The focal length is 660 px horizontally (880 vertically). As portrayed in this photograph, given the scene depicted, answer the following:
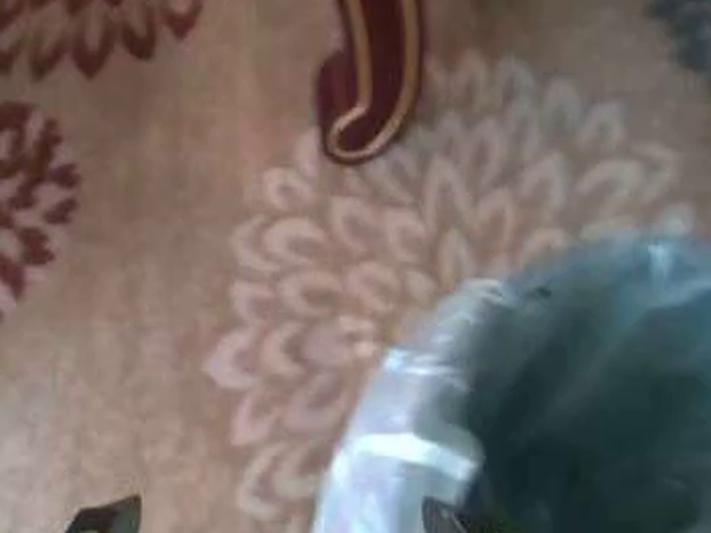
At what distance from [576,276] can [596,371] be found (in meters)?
0.07

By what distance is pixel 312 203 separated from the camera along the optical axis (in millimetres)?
661

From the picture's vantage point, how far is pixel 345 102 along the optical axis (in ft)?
2.07

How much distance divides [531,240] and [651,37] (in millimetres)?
214

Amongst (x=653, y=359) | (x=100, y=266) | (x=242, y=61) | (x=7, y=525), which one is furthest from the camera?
(x=242, y=61)

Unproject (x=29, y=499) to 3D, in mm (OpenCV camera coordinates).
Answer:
(-296, 159, 553)

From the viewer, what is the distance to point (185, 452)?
1.869ft

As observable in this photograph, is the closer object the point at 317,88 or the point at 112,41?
the point at 317,88

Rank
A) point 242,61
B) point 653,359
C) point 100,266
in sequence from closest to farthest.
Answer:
1. point 653,359
2. point 100,266
3. point 242,61

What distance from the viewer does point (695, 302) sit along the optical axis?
1.165 feet

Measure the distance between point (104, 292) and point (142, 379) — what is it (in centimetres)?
8.7

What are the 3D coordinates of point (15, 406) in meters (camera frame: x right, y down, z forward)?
(-0.327, 0.100, 0.586)

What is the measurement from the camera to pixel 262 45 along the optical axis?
73.9 centimetres

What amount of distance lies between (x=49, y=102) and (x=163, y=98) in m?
0.14

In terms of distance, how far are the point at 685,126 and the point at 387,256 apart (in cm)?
29.3

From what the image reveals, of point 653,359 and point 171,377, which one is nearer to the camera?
point 653,359

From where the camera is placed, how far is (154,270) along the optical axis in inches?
25.14

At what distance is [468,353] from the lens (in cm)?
33.0

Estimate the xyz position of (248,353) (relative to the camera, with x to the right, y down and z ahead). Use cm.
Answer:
(-10.2, 6.1, 60.3)

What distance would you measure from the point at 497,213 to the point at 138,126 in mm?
382

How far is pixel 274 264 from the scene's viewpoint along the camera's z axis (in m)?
0.64

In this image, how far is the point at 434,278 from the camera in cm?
62.8

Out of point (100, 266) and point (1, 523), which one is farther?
point (100, 266)
